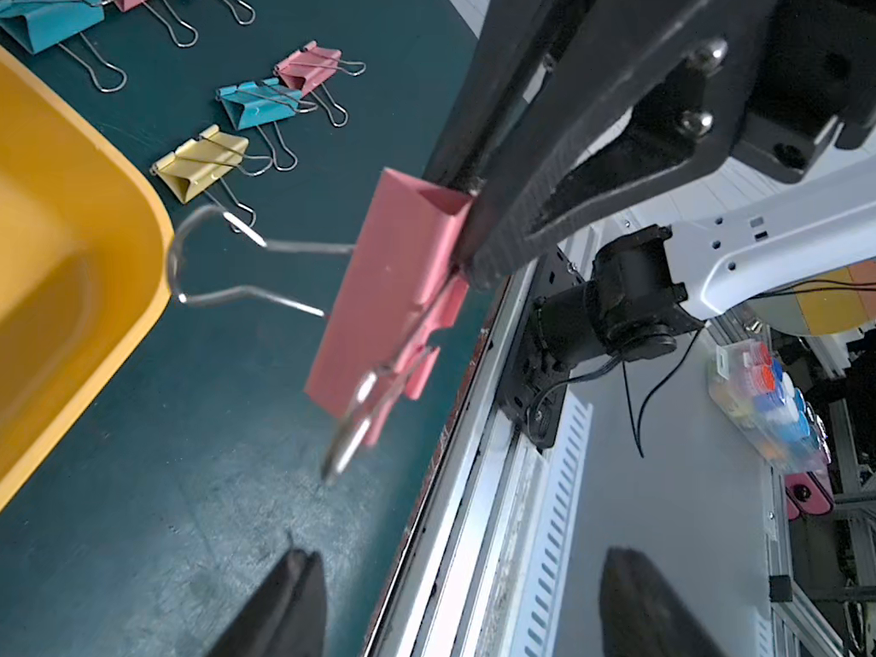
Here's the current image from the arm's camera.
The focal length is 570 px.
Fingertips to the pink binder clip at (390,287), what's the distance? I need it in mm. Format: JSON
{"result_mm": 49}

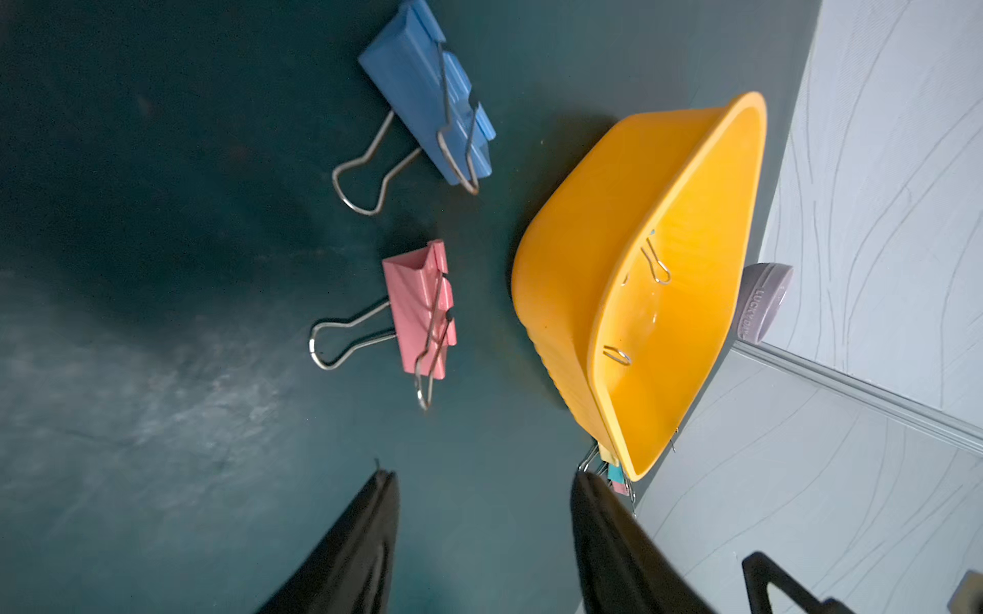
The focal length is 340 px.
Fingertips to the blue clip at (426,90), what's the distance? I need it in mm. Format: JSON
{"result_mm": 115}

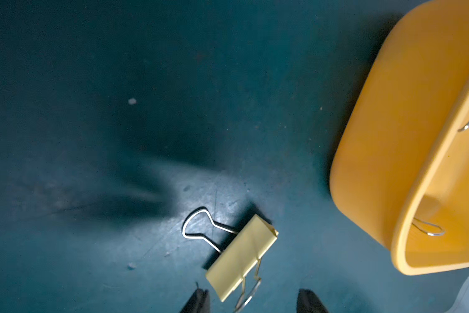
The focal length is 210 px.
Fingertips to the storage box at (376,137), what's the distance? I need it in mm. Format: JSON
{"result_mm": 104}

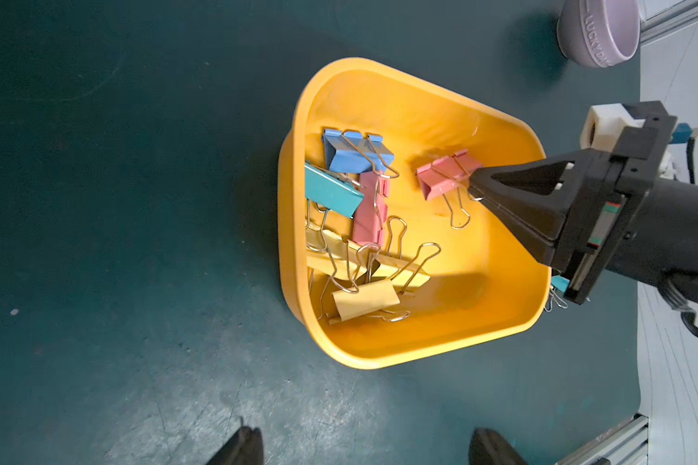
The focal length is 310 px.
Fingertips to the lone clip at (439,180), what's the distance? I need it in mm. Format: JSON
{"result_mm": 213}

